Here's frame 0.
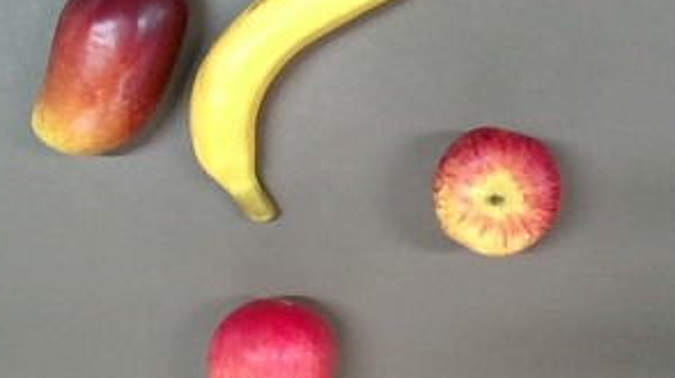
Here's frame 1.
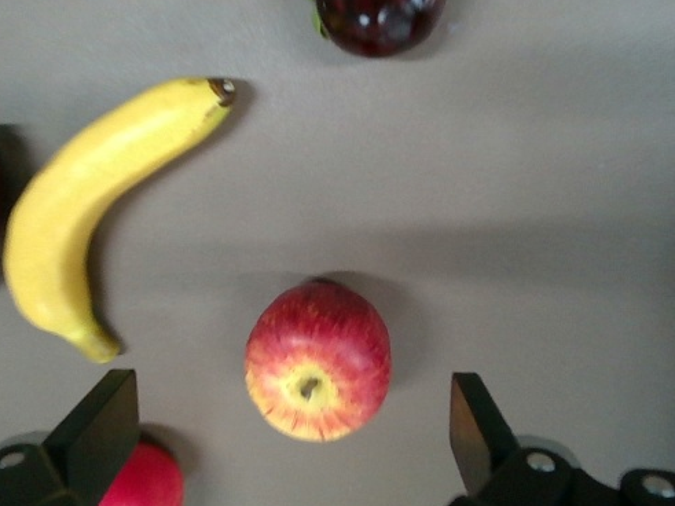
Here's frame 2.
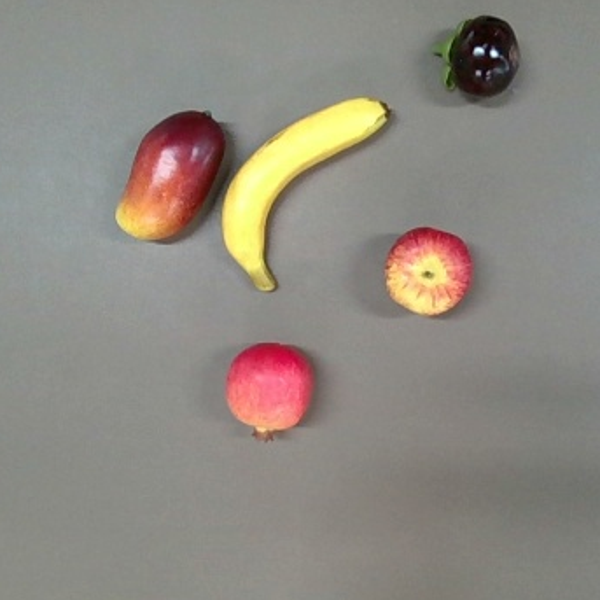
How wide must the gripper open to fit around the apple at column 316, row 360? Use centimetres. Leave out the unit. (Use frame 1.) 7.0
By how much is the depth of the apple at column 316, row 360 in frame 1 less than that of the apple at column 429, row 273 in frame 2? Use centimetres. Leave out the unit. 31.4
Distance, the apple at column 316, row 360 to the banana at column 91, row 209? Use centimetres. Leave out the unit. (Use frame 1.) 14.4
